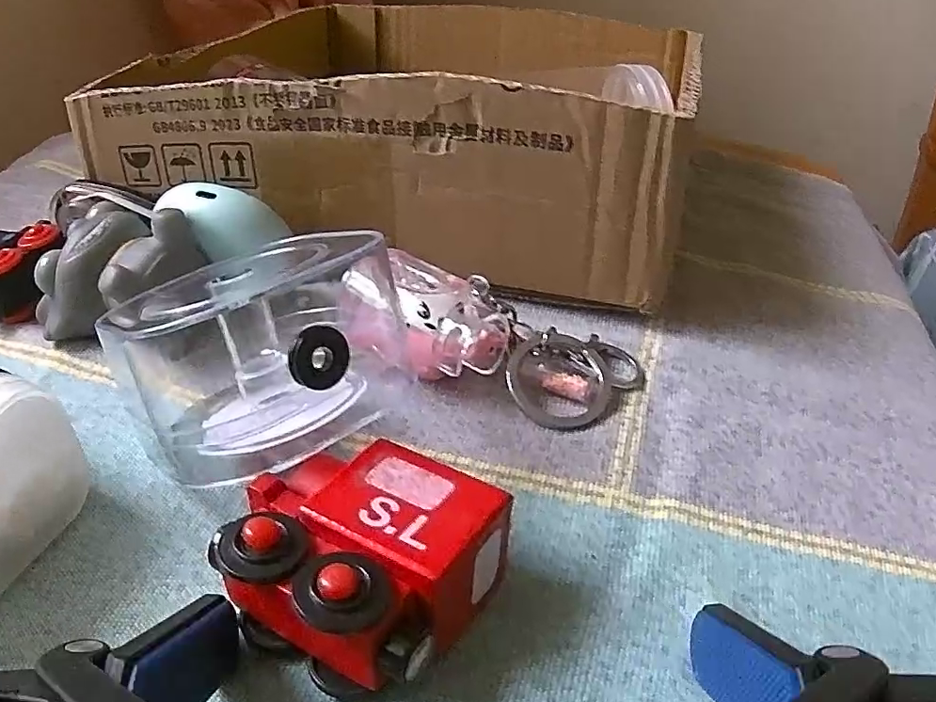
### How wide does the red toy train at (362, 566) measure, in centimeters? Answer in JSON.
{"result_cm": 5.4}

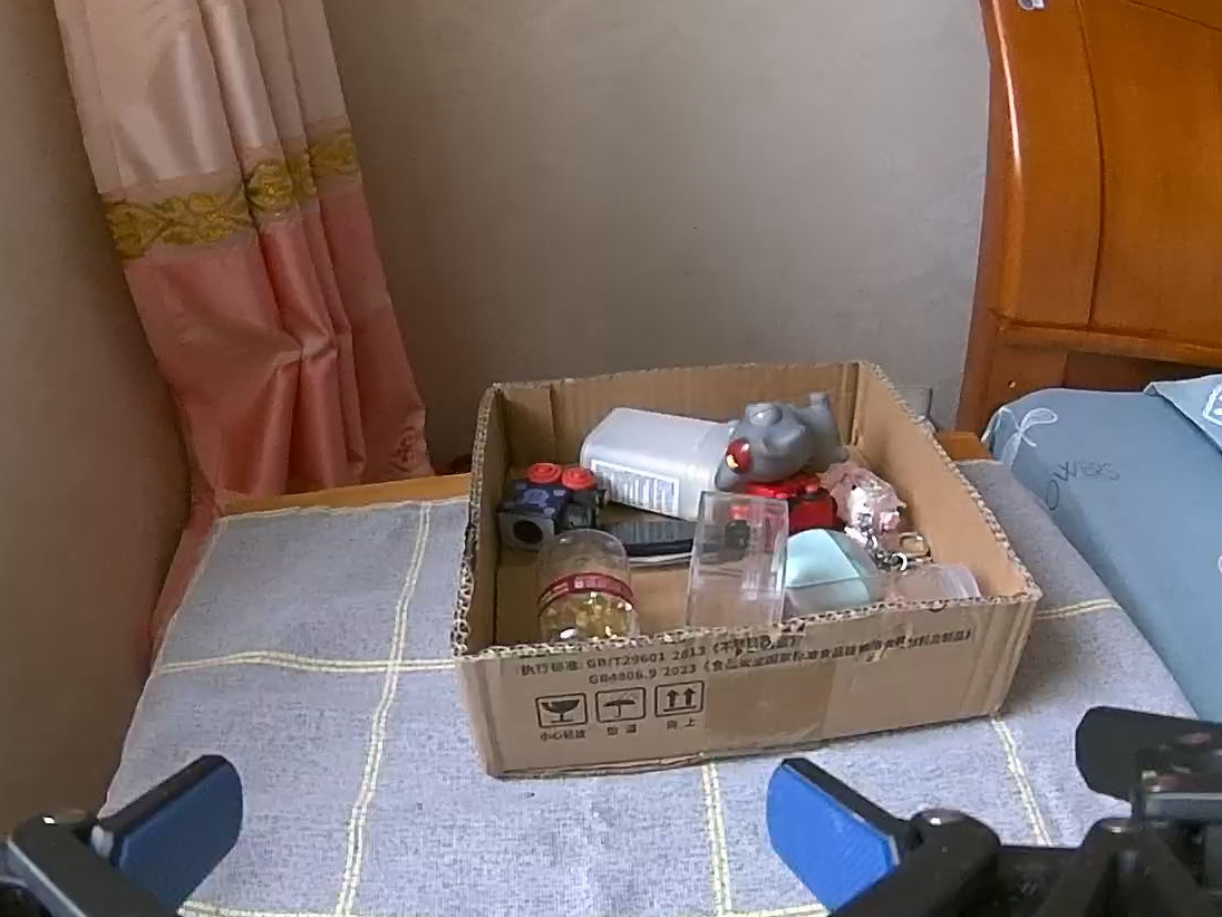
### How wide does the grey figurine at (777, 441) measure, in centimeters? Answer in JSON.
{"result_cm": 4.1}

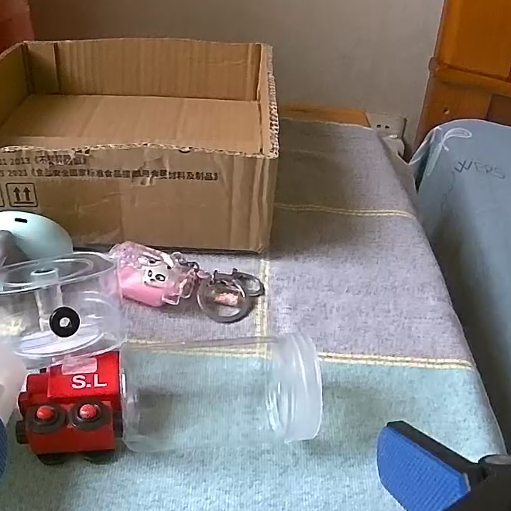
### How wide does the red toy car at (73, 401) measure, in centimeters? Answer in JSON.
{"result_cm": 4.9}

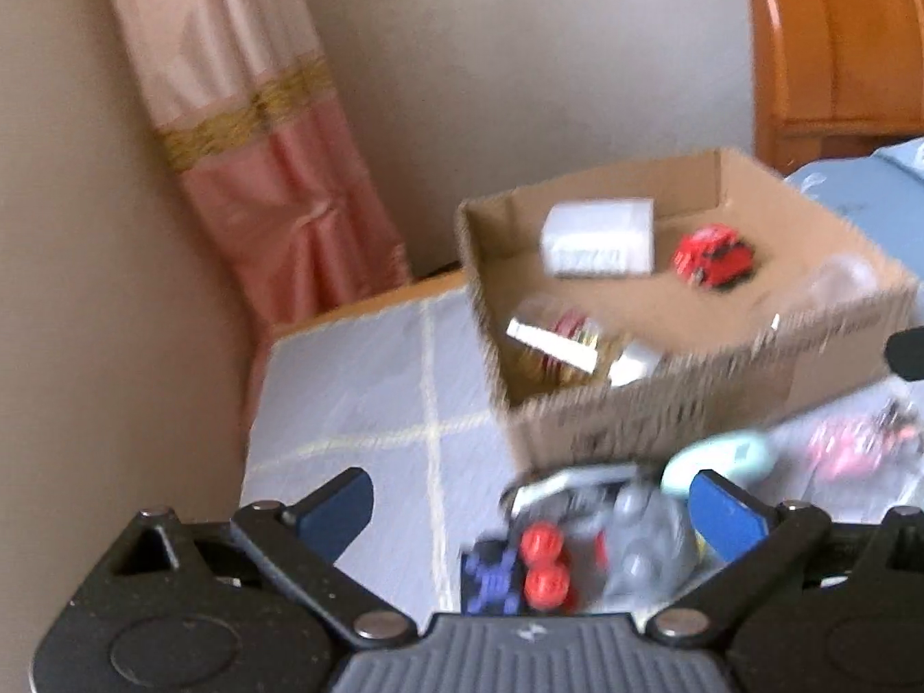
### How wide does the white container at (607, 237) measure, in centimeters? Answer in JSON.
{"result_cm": 8.3}

